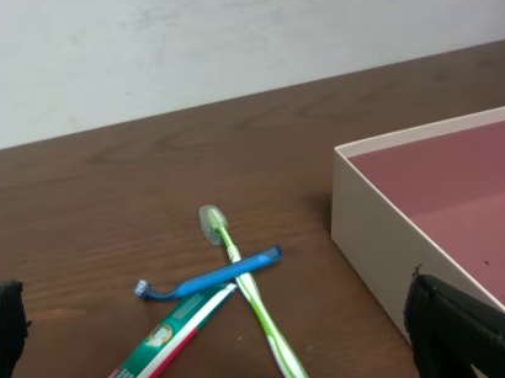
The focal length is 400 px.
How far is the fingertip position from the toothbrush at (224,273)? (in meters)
0.225 m
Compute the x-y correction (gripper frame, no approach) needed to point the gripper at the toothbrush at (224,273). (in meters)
0.013 m to the right / 0.147 m down
